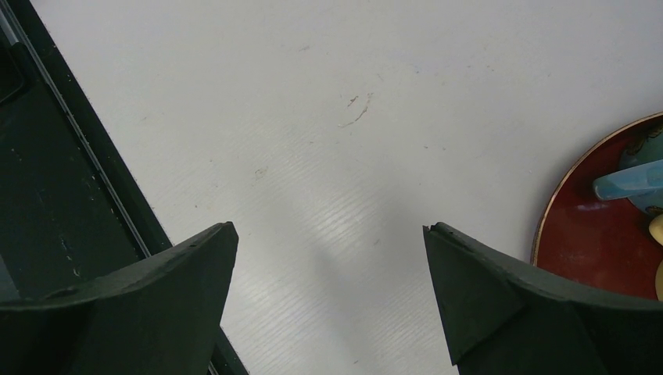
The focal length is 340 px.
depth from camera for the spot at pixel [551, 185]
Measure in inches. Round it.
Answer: Roughly 12 in.
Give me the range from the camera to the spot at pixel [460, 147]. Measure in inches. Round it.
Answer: Roughly 13 in.
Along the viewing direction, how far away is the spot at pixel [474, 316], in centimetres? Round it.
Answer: Roughly 10 cm.
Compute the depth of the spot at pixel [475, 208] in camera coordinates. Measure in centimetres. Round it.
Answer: Roughly 31 cm.
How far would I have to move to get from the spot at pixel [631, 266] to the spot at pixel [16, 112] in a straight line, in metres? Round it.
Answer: Roughly 0.64 m.
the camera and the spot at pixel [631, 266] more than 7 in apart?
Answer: Yes.
